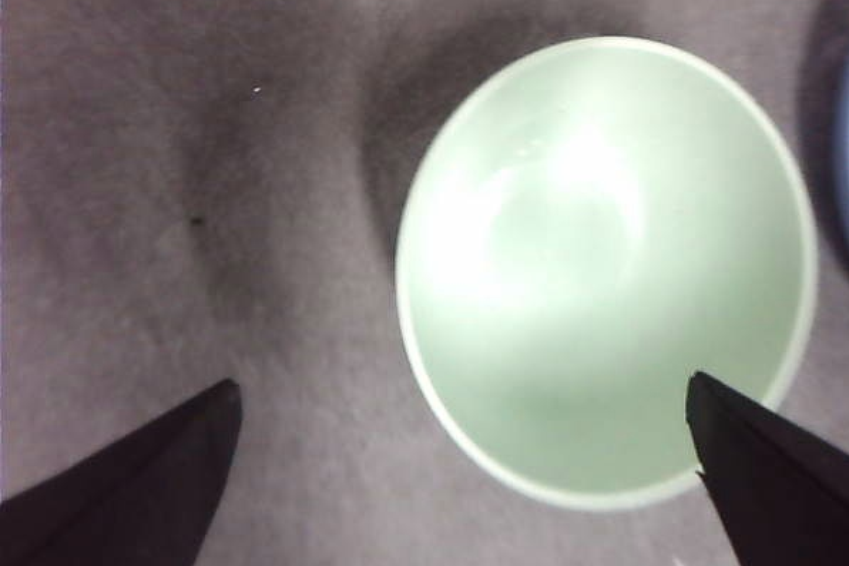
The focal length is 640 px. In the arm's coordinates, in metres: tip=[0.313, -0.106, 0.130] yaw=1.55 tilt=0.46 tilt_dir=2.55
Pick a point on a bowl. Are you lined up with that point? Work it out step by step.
Bowl: at (606, 267)
Spot straight below the gripper: (419, 351)
Gap right in the picture ≈ 0.080 m
Gap up in the picture ≈ 0.022 m
Picture right, in the arm's axes = (cos(yaw), sin(yaw)) = (cos(1.55), sin(1.55)) = (0.021, 1.000)
Picture up, in the arm's axes = (-sin(yaw), cos(yaw)) = (-1.000, 0.021)
Move = gap right × picture right + gap up × picture up = 0.080 × (0.021, 1.000) + 0.022 × (-1.000, 0.021) = (-0.020, 0.080) m
Goal = tip + move = (0.313, -0.106) + (-0.020, 0.080) = (0.293, -0.026) m
Length of the move = √((-0.020)² + 0.080²) = 0.082 m
Lined up (within 0.02 m)? 0.082 ≥ 0.02, so no
